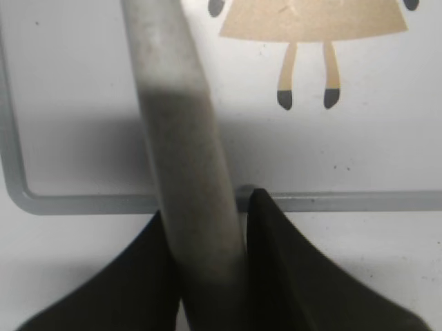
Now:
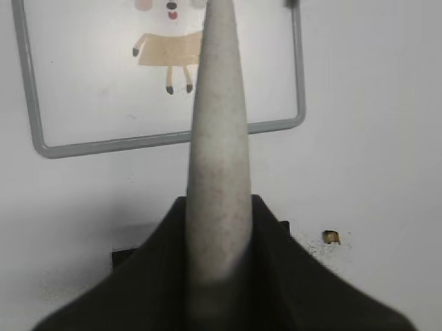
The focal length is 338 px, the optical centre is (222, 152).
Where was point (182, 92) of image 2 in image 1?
[314, 105]
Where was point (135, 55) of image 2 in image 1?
[214, 13]
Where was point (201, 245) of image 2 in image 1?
moved
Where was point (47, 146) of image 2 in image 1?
[33, 194]
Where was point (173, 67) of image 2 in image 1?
[300, 46]
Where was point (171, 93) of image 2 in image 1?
[288, 107]
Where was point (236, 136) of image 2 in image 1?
moved
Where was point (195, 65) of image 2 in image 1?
[360, 40]
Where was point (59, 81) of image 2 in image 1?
[47, 66]
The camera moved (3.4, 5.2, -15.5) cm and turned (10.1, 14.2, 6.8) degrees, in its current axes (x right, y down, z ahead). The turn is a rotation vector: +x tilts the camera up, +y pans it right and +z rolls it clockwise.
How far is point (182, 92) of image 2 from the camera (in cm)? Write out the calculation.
Match in image 1: (314, 105)
Lens distortion: small
Corrected for the turn = (314, 105) rotated by (-10.1, -14.2, -6.8) degrees = (225, 160)
Disparity in y = 160 − 92 = 68 px
Pixels from centre = 160 − 152 = 8 px
Depth = (focal length × move down − pixels from centre × move ahead) / disparity = (338 × 5.2 − 8 × (-15.5)) / 68 = (1757.6 − (-124)) / 68 = 1881.6 / 68 = 27.7 cm
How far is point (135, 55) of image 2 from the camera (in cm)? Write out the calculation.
Match in image 1: (214, 13)
Lens distortion: small
Corrected for the turn = (214, 13) rotated by (-10.1, -14.2, -6.8) degrees = (118, 81)
Disparity in y = 81 − 55 = 26 px
Pixels from centre = 81 − 152 = -71 px
Depth = (focal length × move down − pixels from centre × move ahead) / disparity = (338 × 5.2 − (-71) × (-15.5)) / 26 = (1757.6 − 1100.5) / 26 = 657.1 / 26 = 25.3 cm
